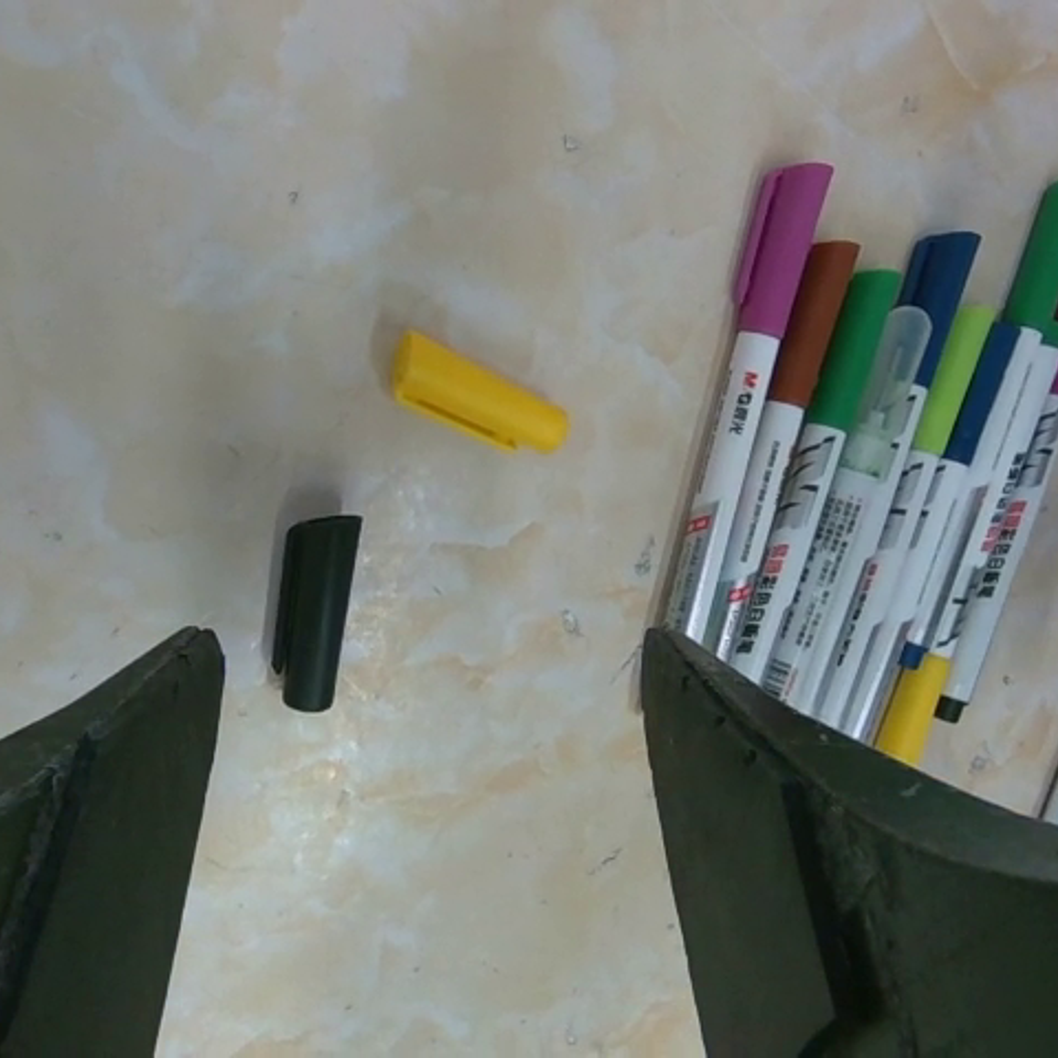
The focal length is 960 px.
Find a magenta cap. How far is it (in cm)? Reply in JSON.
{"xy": [792, 197], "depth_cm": 22.0}
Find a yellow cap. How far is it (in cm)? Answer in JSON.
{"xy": [455, 391], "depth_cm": 19.6}
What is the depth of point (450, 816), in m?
0.229
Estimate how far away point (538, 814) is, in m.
0.239
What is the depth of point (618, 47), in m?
0.206
